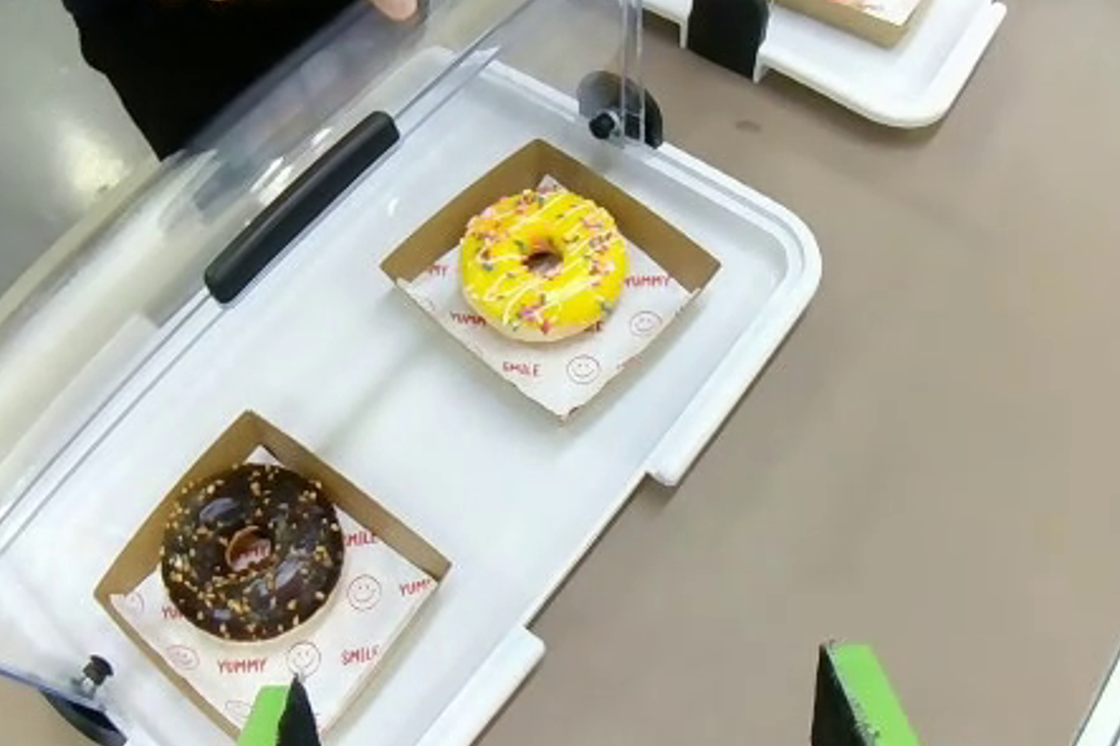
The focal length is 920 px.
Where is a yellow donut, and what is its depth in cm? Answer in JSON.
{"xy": [547, 251], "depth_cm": 51.8}
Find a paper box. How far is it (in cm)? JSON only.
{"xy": [570, 373], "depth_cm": 49.6}
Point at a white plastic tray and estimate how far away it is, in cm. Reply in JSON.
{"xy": [322, 347], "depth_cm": 50.9}
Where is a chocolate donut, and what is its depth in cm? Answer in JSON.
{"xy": [254, 532], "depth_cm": 43.1}
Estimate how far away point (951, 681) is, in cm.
41.7
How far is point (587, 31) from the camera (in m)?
0.471
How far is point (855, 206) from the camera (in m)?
0.541
